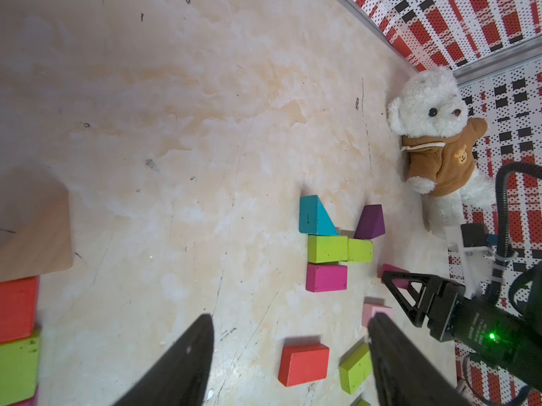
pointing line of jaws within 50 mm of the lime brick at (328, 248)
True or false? False.
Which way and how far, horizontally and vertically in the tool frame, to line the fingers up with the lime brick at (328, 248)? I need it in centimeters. 4.6 cm right, 10.0 cm down.
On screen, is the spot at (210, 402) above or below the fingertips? Below.
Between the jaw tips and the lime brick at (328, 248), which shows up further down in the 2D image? The jaw tips.
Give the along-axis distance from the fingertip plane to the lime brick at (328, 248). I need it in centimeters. 16.7 cm.
